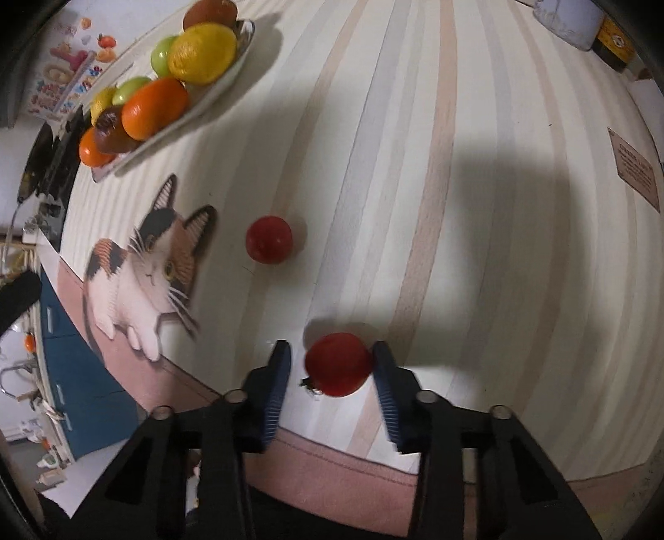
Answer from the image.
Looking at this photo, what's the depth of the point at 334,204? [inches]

about 5.5 in

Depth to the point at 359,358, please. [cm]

about 11.4 cm

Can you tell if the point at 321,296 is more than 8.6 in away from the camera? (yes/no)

no

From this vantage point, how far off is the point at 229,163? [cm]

about 16.2 cm

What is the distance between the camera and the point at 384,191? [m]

about 0.131 m

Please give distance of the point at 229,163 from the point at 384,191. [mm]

about 113 mm

